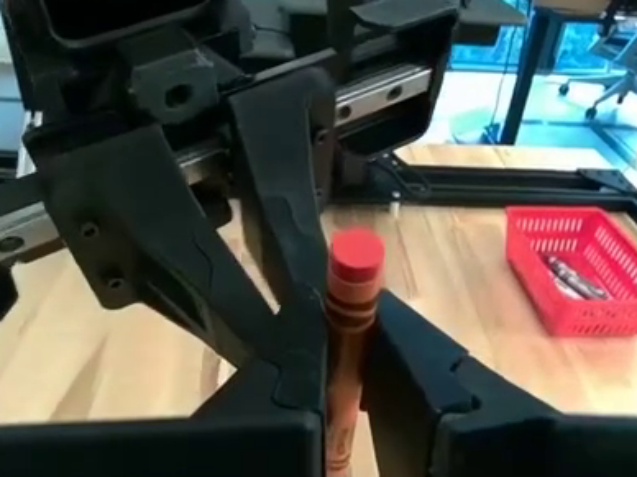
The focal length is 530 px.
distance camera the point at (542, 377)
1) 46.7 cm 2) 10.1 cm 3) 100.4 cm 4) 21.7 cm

1

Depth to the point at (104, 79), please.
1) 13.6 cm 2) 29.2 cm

1

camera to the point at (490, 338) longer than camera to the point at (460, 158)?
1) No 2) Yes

1

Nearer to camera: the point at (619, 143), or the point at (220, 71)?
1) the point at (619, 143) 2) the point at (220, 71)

2

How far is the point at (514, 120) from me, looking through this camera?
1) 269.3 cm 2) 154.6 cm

1

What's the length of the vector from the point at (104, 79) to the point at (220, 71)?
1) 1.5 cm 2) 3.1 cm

2

